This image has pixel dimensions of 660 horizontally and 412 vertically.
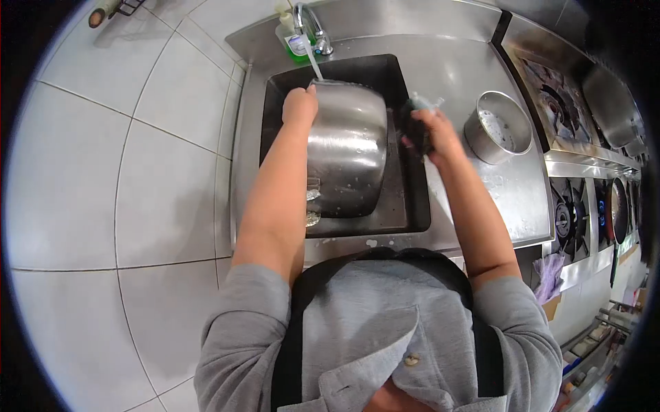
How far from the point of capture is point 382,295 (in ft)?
0.679

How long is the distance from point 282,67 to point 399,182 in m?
0.565

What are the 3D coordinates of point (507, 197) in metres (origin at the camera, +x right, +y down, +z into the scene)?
(0.420, -0.039, 0.377)

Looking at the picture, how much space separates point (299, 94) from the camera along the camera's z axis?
0.357 metres

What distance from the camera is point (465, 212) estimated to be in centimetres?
28.0

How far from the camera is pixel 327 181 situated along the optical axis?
435 mm

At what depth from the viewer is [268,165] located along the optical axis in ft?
0.982

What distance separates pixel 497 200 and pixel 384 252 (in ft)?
1.273

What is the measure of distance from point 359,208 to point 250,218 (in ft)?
0.942

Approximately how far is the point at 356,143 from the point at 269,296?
1.077 ft

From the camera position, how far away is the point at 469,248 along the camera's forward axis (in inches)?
11.25

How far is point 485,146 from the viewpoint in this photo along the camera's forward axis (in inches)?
15.28

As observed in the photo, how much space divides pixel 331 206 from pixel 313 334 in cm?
34.7

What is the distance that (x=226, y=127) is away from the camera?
22.65 inches

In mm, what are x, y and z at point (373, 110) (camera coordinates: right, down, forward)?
(91, -225, 417)

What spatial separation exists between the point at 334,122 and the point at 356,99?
3.32 inches

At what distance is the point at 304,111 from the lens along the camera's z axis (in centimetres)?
34.2

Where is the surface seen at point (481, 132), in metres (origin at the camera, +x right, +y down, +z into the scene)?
(0.357, -0.193, 0.385)
